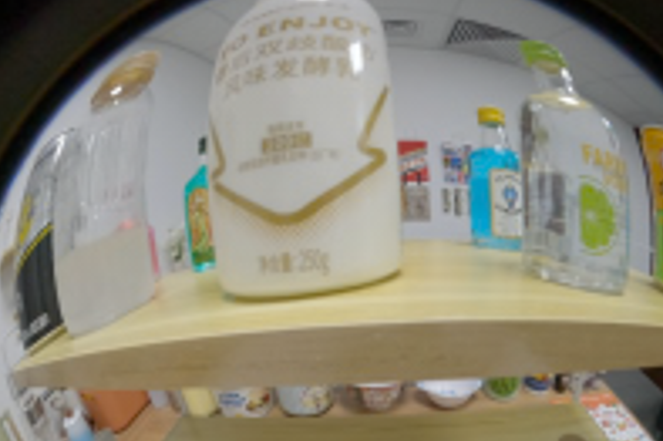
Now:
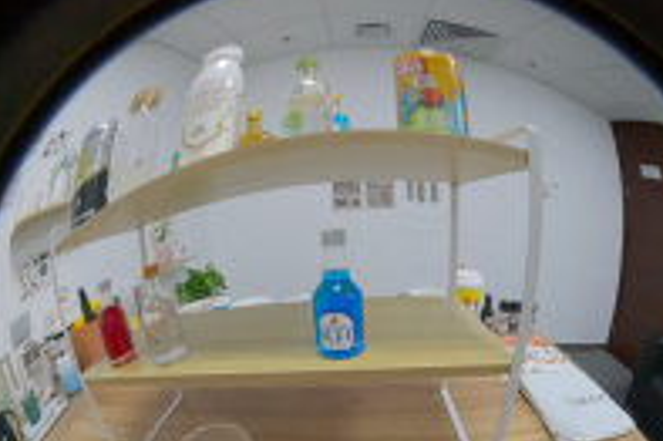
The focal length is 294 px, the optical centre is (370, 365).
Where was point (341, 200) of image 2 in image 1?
hidden
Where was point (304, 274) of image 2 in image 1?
hidden
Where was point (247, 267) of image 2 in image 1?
hidden
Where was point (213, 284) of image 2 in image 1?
hidden
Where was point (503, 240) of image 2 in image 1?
hidden
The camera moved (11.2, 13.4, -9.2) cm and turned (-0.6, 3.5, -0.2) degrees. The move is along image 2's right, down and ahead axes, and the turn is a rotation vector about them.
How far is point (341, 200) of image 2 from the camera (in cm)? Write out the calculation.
Same point in image 1: hidden, so can't triangulate
Depth ≈ 171.6 cm
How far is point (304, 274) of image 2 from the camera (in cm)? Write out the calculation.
Same point in image 1: hidden, so can't triangulate
Depth ≈ 196.2 cm
